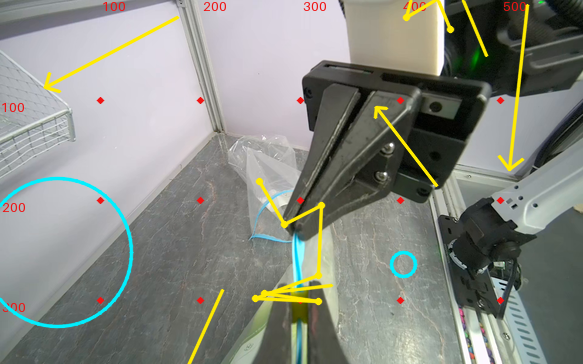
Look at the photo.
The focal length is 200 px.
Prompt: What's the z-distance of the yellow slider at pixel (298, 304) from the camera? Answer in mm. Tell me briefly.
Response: About 85 mm.

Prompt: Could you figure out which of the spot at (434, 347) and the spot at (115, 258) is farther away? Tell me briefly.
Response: It's the spot at (115, 258).

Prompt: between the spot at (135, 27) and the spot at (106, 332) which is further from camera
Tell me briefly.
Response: Looks like the spot at (135, 27).

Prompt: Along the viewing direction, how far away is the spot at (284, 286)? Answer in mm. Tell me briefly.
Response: Depth: 89 mm.

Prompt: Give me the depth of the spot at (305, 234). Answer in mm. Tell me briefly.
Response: Maybe 101 mm.

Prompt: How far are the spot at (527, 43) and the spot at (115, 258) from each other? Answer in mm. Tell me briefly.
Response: About 647 mm apart.

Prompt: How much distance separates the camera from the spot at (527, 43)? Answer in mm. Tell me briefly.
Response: The camera is 118 mm from the spot at (527, 43).

